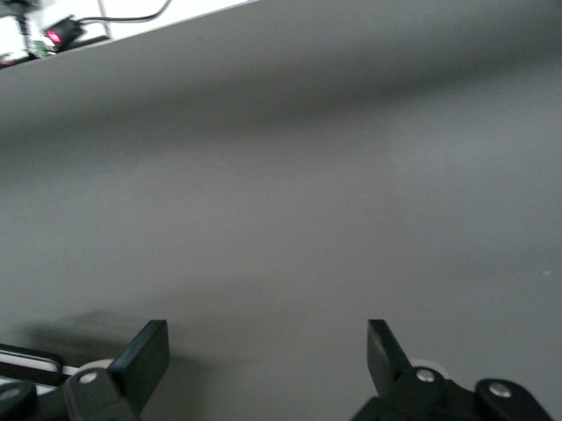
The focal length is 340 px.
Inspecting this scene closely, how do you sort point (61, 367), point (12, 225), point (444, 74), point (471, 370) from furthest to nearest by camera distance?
point (12, 225)
point (471, 370)
point (444, 74)
point (61, 367)

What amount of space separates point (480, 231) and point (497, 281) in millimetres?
84

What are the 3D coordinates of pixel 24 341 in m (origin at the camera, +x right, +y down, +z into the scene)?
(-0.467, 0.234, 0.607)

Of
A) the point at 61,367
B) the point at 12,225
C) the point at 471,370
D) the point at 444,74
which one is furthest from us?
the point at 12,225

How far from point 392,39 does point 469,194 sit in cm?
26.4

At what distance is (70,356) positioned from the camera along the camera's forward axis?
1.978ft

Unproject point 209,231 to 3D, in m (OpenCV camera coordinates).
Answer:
(-0.122, 0.032, 0.560)

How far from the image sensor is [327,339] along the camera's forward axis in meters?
0.563

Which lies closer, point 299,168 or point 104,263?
point 299,168

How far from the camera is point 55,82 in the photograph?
1.821 feet

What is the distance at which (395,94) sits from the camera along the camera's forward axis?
51.6 centimetres

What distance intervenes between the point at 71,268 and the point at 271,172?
389 mm

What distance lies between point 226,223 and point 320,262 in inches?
6.47

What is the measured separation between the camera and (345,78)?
51.9 centimetres

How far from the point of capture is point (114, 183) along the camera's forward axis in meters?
0.565

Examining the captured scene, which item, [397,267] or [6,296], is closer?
[397,267]

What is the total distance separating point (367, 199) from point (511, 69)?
0.284 meters

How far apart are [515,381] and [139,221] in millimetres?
671

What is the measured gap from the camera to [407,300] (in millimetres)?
546

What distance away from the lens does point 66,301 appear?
0.594 metres

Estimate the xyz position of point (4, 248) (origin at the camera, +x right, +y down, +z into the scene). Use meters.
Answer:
(-0.492, 0.065, 0.594)

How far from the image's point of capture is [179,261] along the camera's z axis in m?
0.570
